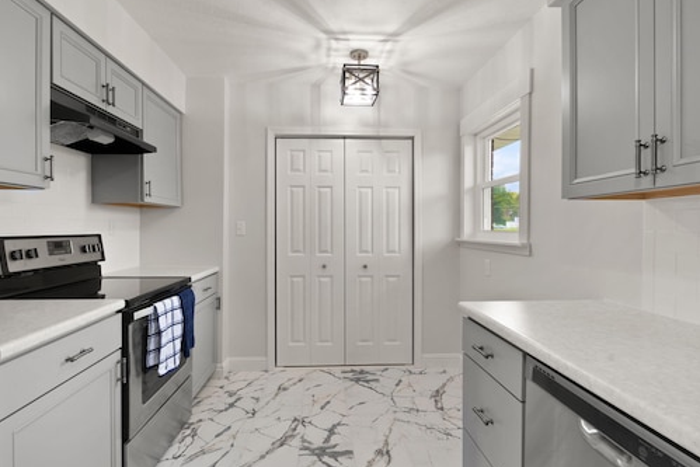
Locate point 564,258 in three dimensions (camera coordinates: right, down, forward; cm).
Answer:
(107, 13, 216)

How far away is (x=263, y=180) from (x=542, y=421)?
2748 millimetres

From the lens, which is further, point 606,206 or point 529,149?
point 529,149

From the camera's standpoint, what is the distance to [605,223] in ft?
6.15

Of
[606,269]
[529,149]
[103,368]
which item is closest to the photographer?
[103,368]

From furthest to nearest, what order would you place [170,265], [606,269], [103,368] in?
1. [170,265]
2. [606,269]
3. [103,368]

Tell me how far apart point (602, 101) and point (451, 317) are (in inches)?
97.1

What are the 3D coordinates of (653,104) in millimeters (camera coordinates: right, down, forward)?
(839, -358, 1203)

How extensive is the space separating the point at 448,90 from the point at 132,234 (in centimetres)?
277

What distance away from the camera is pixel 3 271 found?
5.77 ft

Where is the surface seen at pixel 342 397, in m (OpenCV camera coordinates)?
(-0.05, 1.14, 2.94)

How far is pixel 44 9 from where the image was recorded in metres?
1.67

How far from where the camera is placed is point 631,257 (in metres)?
1.73

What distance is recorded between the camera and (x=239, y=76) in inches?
130

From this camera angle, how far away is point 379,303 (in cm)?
359

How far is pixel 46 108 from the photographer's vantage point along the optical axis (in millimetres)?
1674

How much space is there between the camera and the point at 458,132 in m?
3.57

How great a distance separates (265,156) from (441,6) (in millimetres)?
1732

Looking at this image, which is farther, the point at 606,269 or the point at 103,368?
the point at 606,269

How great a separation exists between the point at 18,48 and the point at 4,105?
24 centimetres

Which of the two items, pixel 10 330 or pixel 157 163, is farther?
pixel 157 163

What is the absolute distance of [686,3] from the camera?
1.10 m

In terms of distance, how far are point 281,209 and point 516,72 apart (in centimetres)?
198
